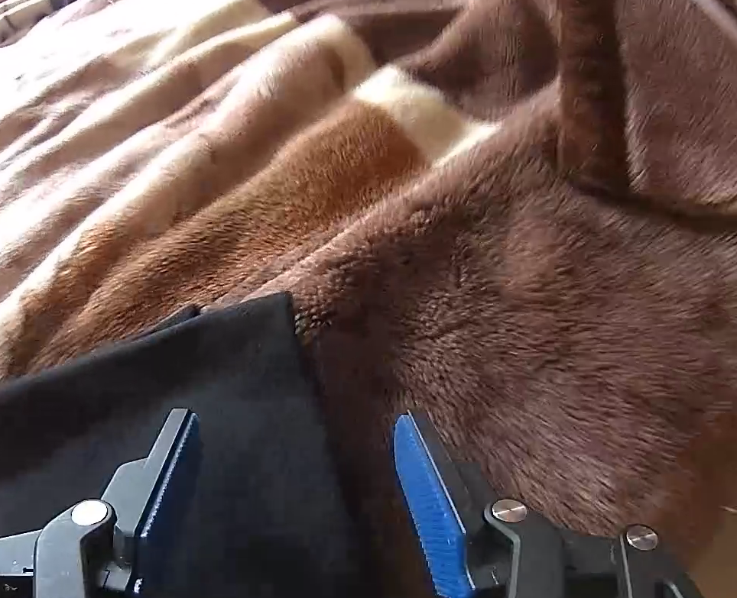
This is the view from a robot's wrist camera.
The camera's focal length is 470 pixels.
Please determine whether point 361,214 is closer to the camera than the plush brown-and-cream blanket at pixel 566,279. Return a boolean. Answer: false
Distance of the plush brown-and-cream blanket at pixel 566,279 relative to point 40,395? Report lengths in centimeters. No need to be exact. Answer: 21
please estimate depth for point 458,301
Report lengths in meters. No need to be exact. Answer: 0.18
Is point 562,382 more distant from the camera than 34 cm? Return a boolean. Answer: false
